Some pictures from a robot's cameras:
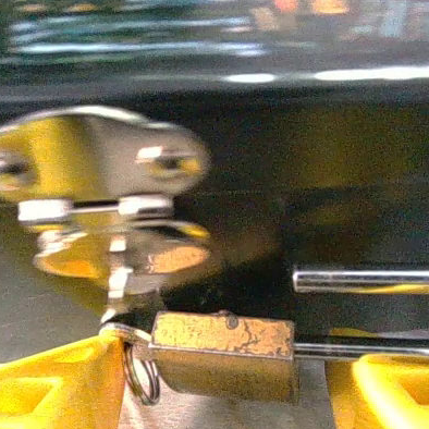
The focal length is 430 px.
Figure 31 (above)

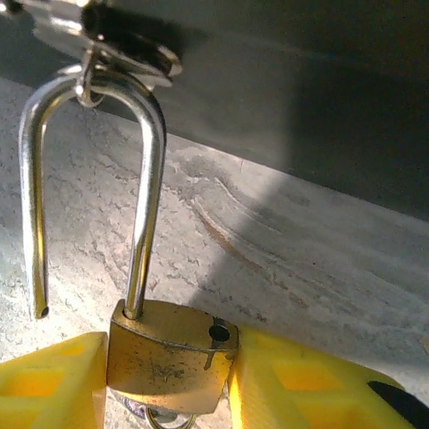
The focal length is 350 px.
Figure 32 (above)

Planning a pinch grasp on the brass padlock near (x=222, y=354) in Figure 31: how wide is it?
3 centimeters.

